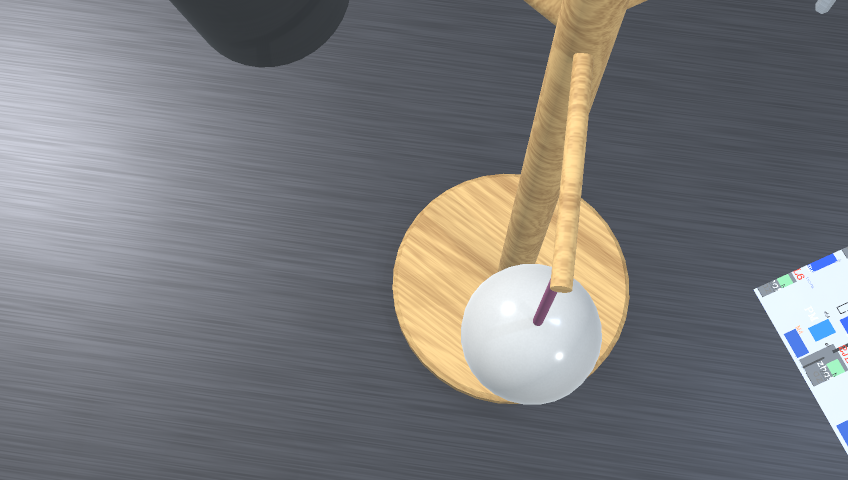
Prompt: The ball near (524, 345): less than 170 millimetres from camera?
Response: Nope

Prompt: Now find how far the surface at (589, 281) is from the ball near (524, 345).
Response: 260 millimetres

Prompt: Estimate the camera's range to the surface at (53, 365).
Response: 627 millimetres

